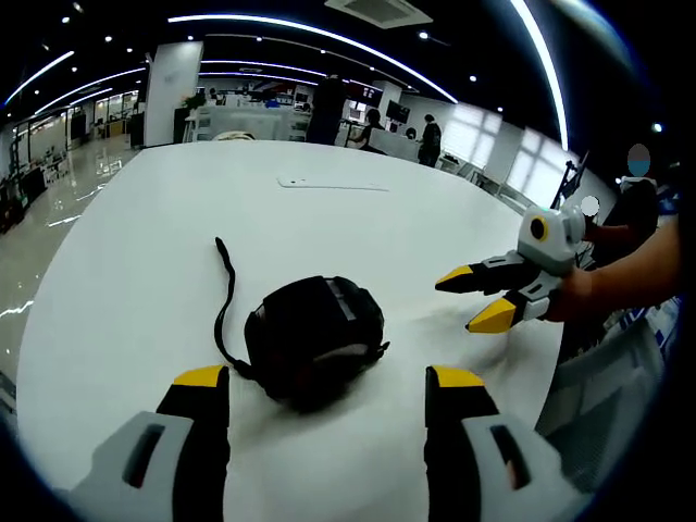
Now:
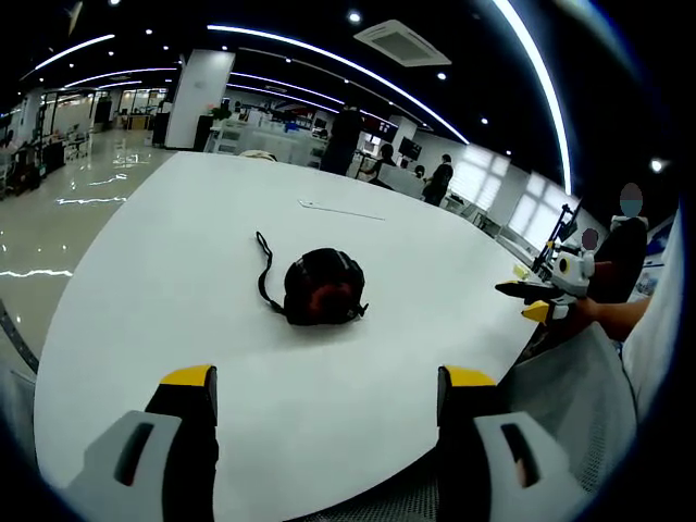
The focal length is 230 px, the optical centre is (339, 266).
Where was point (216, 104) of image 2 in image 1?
[191, 95]
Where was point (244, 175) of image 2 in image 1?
[212, 161]
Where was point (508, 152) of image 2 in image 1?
[500, 109]
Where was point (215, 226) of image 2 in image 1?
[167, 239]
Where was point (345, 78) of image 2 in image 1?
[321, 49]
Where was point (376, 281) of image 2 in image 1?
[390, 282]
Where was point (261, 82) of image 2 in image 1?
[235, 65]
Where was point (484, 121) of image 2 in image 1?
[472, 78]
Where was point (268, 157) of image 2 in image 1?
[243, 136]
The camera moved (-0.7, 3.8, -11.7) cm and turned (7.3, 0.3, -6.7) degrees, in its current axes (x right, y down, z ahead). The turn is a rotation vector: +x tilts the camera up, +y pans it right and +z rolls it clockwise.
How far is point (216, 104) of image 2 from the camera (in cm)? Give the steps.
In image 1: (191, 95)
Lens distortion: too large to triangulate
Estimated depth ≈ 349.0 cm
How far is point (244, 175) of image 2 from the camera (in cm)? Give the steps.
In image 1: (212, 161)
Lens distortion: too large to triangulate
Estimated depth ≈ 67.4 cm
